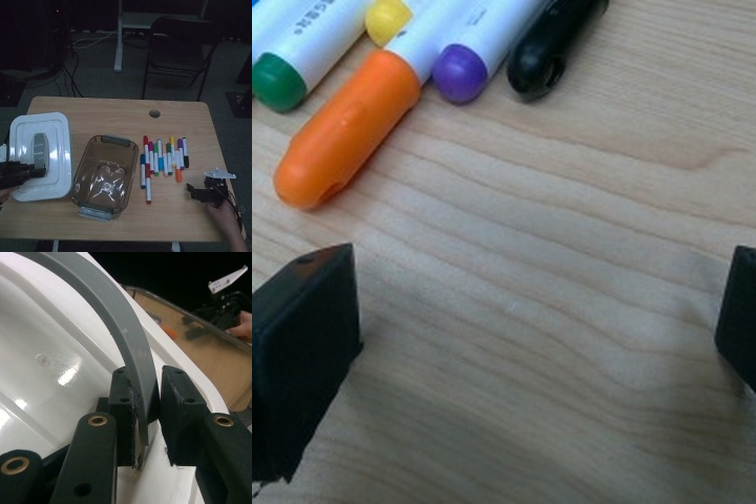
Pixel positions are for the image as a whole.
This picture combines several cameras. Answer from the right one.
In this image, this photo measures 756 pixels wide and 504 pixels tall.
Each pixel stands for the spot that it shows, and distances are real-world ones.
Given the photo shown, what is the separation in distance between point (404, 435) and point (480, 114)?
0.089 metres

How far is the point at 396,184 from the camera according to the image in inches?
4.80

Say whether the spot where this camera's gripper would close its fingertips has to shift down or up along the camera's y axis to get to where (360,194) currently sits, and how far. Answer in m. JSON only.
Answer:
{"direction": "up", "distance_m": 0.022}

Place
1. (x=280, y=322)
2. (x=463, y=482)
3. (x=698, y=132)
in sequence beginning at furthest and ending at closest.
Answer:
(x=698, y=132) → (x=463, y=482) → (x=280, y=322)

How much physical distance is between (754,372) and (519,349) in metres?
0.046

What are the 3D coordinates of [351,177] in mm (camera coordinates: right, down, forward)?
(-39, -19, 117)

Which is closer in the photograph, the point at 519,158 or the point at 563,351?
the point at 563,351

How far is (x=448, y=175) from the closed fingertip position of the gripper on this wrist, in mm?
36

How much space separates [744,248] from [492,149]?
69mm

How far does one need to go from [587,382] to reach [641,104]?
0.084m

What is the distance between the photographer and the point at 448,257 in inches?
4.42

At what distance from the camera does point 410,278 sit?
0.360ft

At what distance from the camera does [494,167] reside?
0.409ft

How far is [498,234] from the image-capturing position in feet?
0.378

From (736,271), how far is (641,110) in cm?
6.6

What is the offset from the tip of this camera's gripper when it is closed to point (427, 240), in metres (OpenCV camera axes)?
(-0.025, -0.009, 0.002)

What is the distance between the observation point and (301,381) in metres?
0.067

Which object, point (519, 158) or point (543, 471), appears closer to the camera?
point (543, 471)

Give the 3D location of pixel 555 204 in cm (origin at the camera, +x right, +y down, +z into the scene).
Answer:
(1.3, -1.2, 12.0)

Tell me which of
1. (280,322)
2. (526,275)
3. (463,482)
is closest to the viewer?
(280,322)

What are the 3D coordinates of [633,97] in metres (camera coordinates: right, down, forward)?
(0.039, -0.046, 0.137)

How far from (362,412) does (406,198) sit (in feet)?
0.178

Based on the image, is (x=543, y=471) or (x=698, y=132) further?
(x=698, y=132)

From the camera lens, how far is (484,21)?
0.429 feet

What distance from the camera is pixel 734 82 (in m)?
0.141

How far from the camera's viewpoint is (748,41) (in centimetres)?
14.9

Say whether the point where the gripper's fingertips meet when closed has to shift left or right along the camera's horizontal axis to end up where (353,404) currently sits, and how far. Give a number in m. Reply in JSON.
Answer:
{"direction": "left", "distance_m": 0.038}
